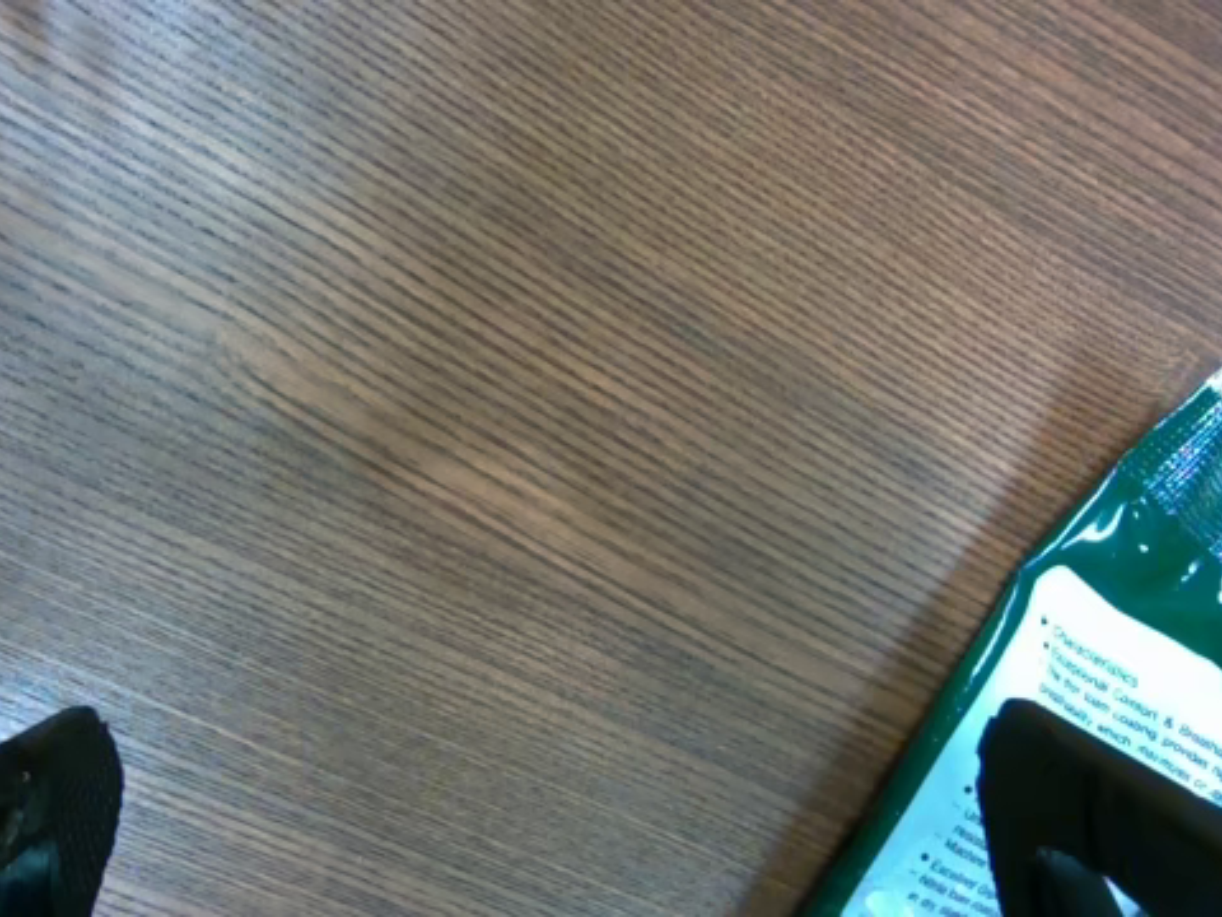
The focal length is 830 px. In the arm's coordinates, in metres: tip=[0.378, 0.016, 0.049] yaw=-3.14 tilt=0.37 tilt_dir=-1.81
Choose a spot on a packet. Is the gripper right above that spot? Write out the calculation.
Packet: pixel (1172, 627)
Where the gripper would land: (515, 609)
Offset right in the image ≈ 0.135 m
Offset up in the image ≈ -0.006 m
Image right, in the arm's axes = (cos(yaw), sin(yaw)) = (cos(-3.14), sin(-3.14)) = (-1.000, -0.002)
Image up, in the arm's axes = (-sin(yaw), cos(yaw)) = (0.002, -1.000)
Move = offset right × image right + offset up × image up = 0.135 × (-1.000, -0.002) + (-0.006) × (0.002, -1.000) = (-0.135, 0.006) m
New position = tip + move = (0.378, 0.016) + (-0.135, 0.006) = (0.243, 0.022) m
Distance to move = √((-0.135)² + 0.006²) = 0.135 m
Lined up (within 0.02 m)? 0.135 ≥ 0.02, so no
